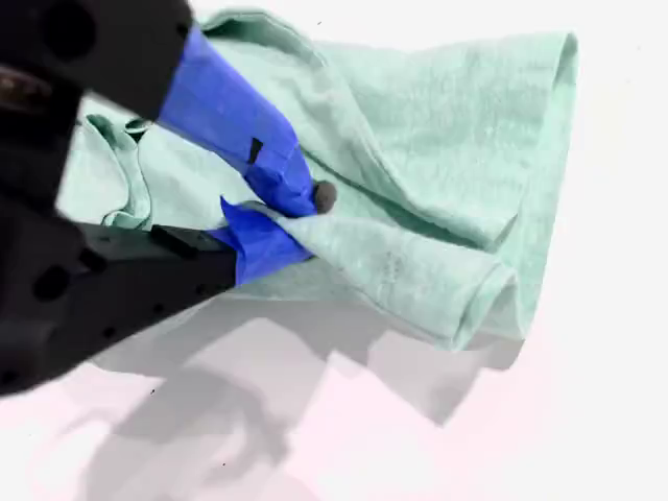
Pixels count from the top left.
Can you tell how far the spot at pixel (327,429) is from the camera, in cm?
16.2 centimetres from the camera.
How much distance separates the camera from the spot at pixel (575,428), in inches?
Maybe 5.6 inches.
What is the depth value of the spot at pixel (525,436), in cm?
Roughly 14.5 centimetres from the viewpoint.
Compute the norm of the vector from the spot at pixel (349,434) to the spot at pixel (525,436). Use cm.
Best guess: 5.8 centimetres.
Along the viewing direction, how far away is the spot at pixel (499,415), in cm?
Its depth is about 14.8 centimetres.
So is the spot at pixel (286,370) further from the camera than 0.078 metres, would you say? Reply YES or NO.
YES
